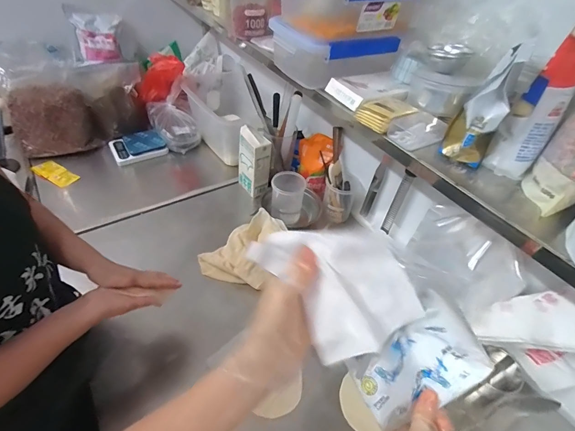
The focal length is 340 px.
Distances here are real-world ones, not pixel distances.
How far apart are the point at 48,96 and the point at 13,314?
813 millimetres

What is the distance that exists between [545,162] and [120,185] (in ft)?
3.756

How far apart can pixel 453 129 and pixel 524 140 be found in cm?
10.7

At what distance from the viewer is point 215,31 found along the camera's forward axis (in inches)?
52.79

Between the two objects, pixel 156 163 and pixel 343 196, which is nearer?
pixel 343 196

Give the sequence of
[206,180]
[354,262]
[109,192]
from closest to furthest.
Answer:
[354,262] → [109,192] → [206,180]

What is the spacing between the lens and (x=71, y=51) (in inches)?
45.90

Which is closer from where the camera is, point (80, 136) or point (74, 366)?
point (74, 366)

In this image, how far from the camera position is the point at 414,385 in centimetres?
35.4

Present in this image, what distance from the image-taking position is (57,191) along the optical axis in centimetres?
104.6

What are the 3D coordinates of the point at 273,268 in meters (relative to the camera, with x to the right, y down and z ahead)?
(-0.015, 0.056, 0.353)

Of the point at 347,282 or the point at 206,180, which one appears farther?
the point at 206,180

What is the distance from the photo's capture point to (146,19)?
1364 millimetres

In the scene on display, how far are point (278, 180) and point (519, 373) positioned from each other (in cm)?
72.1

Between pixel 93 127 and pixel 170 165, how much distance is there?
0.956 ft

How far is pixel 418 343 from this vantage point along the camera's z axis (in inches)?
14.04

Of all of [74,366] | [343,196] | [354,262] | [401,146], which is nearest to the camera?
[354,262]

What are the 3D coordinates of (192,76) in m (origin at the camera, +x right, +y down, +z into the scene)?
(-0.357, -0.522, 1.259)

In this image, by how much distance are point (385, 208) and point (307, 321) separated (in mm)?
670

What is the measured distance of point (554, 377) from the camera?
0.683m

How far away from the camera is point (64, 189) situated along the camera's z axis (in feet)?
3.471

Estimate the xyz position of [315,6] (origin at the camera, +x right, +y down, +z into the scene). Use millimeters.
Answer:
(52, -390, 626)

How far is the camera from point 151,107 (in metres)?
1.212
